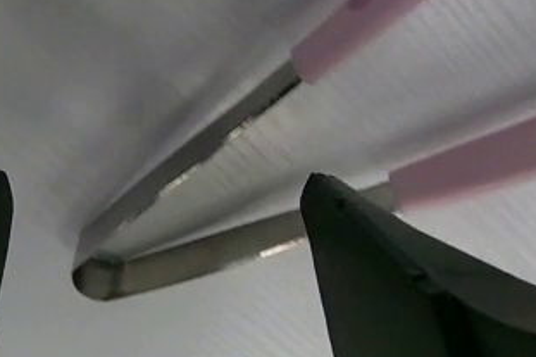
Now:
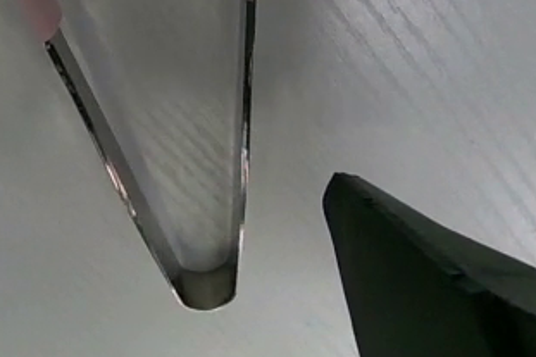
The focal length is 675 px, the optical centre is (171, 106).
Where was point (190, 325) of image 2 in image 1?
hidden
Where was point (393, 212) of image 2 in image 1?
on the gripper
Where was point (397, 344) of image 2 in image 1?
on the gripper
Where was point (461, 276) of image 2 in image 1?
on the gripper
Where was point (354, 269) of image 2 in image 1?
on the gripper
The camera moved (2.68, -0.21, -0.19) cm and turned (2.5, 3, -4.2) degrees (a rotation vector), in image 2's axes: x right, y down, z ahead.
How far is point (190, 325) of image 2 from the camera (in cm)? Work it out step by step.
Match in image 1: hidden, so can't triangulate
Depth ≈ 19.2 cm
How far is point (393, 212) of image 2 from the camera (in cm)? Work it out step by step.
Match in image 1: it moves with the camera, so can't triangulate
Depth ≈ 11.9 cm
